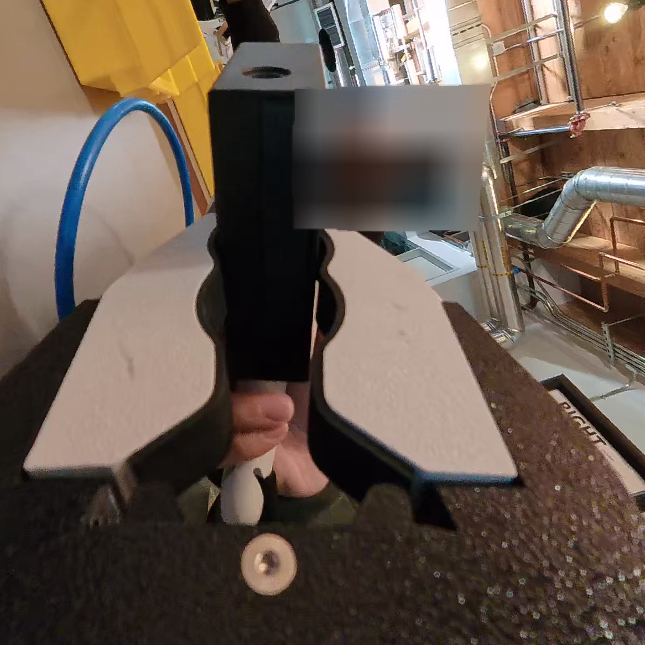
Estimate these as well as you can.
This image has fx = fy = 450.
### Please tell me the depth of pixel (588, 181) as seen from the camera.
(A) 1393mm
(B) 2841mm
B

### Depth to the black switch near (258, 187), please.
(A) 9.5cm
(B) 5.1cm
A

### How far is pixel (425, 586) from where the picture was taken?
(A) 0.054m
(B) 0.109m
A

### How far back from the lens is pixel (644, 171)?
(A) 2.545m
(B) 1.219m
A

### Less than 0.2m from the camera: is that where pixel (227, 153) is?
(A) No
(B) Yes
B

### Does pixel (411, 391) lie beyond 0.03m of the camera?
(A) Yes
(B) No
A

